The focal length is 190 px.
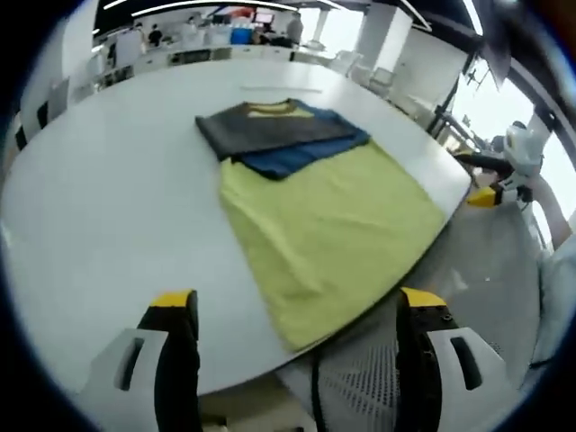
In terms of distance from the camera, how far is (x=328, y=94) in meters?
0.57

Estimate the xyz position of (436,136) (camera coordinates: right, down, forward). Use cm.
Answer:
(140.1, -75.3, 141.3)

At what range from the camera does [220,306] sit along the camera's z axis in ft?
0.47

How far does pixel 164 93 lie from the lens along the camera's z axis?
1.266 ft

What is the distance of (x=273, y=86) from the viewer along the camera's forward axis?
1.658 feet

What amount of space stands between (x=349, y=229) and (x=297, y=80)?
664mm

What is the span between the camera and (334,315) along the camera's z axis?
159mm

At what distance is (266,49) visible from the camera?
5.634ft

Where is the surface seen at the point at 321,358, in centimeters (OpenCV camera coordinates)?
(2.4, 13.4, 13.5)

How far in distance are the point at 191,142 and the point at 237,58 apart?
2.25m

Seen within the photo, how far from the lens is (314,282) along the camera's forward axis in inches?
6.89

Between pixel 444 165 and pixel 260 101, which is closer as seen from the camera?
pixel 260 101

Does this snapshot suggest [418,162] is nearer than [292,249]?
No

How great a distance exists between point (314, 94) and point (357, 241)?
519mm

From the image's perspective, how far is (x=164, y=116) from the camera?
303mm

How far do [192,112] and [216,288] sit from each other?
1.202ft
